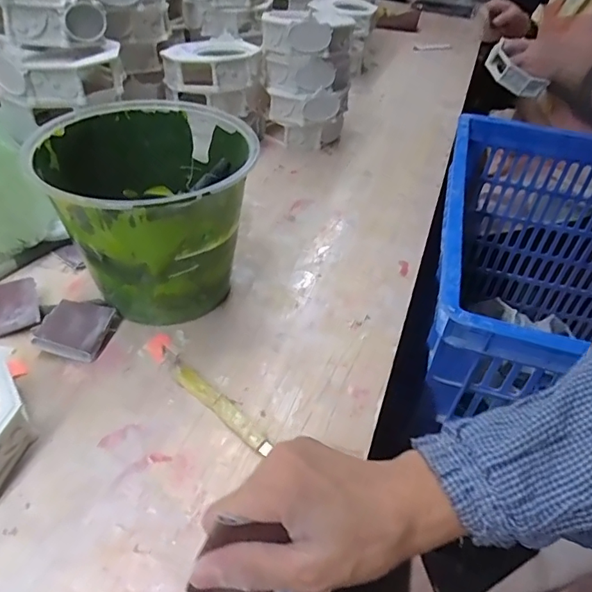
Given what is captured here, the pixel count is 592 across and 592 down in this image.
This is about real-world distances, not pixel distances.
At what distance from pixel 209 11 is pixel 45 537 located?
616mm

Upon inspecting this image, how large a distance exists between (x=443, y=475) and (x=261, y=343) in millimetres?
198

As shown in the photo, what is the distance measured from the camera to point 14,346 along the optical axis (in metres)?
0.388

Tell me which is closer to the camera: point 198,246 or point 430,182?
point 198,246

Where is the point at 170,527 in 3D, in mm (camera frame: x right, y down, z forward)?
(-76, 141, 296)

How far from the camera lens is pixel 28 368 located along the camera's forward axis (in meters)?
0.376

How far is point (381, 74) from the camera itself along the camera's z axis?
2.958ft

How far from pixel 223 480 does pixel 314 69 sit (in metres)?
0.495

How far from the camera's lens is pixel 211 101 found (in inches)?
23.34

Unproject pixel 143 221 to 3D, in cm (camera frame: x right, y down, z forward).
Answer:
(-10.1, -5.0, 32.5)

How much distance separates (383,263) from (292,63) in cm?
28.6

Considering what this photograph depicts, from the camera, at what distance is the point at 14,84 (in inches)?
18.21

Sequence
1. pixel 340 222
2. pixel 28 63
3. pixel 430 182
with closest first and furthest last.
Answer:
pixel 28 63 → pixel 340 222 → pixel 430 182

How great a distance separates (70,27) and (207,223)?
0.259 meters

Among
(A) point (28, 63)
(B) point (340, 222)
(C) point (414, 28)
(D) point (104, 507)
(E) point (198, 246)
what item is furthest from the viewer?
(C) point (414, 28)

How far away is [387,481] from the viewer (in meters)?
0.256

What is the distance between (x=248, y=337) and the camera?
41.5cm

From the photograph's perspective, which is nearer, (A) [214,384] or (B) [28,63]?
(A) [214,384]

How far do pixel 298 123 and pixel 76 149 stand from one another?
302mm

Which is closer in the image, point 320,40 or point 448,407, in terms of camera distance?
point 448,407

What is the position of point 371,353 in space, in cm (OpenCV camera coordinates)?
(6.3, 4.8, 40.3)

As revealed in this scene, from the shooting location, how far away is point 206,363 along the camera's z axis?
38.7 centimetres

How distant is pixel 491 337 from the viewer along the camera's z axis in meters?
0.428
